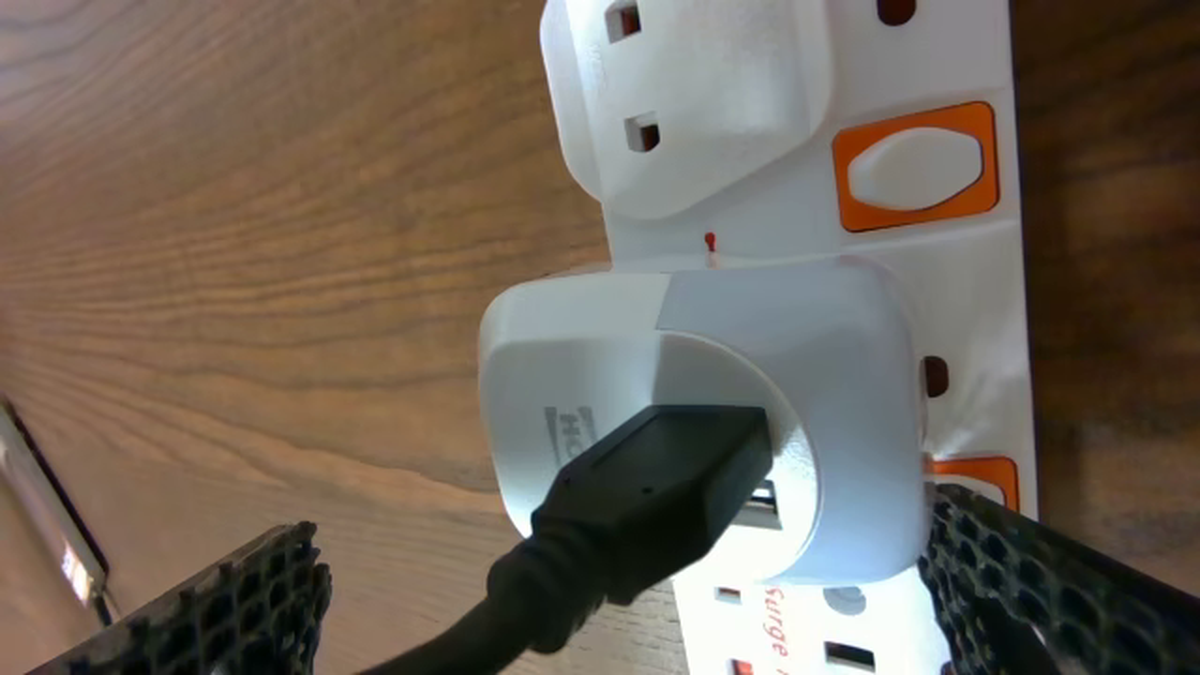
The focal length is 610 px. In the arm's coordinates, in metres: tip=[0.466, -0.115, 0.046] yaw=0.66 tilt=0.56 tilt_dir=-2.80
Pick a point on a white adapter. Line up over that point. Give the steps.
White adapter: at (790, 128)
Spot straight below the gripper: (719, 432)
Offset right in the picture ≈ 0.019 m
Offset up in the picture ≈ 0.065 m
Picture right, in the arm's axes = (cos(yaw), sin(yaw)) = (cos(0.66), sin(0.66)) = (0.790, 0.613)
Picture up, in the arm's axes = (-sin(yaw), cos(yaw)) = (-0.613, 0.790)
Move = offset right × picture right + offset up × picture up = 0.019 × (0.790, 0.613) + 0.065 × (-0.613, 0.790) = (-0.025, 0.063) m
Goal = tip + move = (0.466, -0.115) + (-0.025, 0.063) = (0.441, -0.052) m
Length of the move = √((-0.025)² + 0.063²) = 0.068 m
Lined up before moving (within 0.02 m)? 0.068 ≥ 0.02, so no
